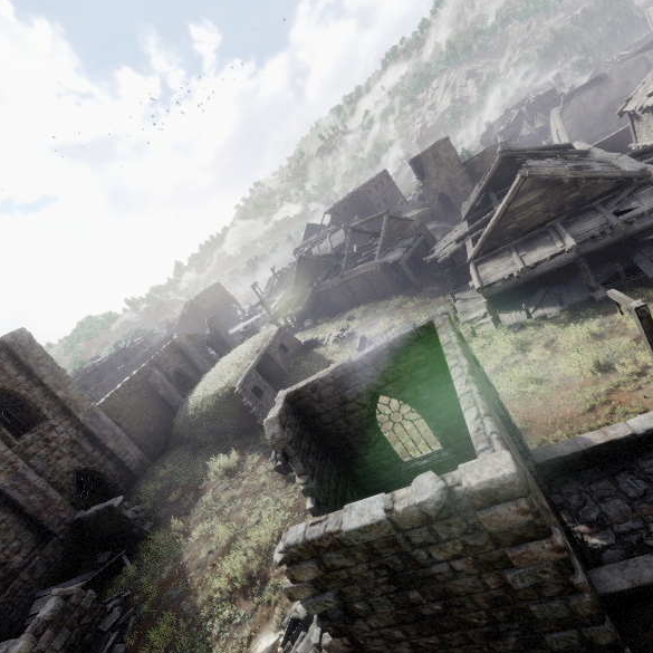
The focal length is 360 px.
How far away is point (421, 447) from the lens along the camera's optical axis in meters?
14.2

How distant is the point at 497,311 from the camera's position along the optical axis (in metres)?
19.6

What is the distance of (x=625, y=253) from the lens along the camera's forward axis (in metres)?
18.2

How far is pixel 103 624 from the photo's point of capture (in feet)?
41.1

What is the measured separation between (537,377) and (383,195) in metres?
54.2

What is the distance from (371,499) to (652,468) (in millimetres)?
7799

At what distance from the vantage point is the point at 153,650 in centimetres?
1166

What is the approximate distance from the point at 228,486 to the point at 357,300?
21.7 metres

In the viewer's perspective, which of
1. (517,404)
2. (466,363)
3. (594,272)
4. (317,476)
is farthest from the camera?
(594,272)

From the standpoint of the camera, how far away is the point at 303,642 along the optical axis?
9.18 meters

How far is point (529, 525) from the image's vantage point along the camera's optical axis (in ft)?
16.6

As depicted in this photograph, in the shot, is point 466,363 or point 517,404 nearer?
point 466,363

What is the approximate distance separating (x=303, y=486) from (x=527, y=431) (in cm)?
789

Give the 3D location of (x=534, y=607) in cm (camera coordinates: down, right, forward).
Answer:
(437, 322, 568)

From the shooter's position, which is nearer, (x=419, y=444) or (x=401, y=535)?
(x=401, y=535)

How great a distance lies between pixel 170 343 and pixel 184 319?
52.4 meters

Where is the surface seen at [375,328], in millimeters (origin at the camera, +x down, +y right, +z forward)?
(157, 3625, 26617)

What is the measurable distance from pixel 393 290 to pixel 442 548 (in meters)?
27.4

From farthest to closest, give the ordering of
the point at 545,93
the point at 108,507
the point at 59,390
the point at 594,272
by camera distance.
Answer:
the point at 545,93
the point at 59,390
the point at 594,272
the point at 108,507

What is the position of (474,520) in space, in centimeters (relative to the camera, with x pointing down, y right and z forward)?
(277, 211, 517)

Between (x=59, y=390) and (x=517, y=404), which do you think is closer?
(x=517, y=404)

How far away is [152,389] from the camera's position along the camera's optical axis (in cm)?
2556

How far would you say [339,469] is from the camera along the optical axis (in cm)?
1222
